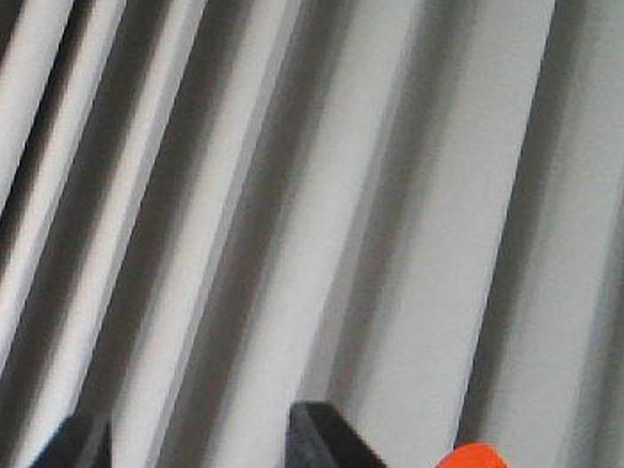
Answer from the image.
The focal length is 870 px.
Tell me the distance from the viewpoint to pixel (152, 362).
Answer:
Depth: 79.6cm.
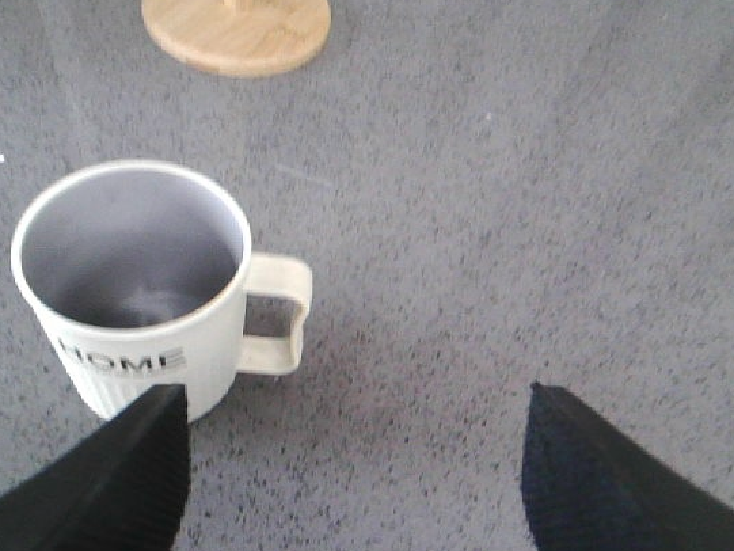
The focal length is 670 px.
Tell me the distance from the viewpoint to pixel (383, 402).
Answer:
Depth: 33.0cm.
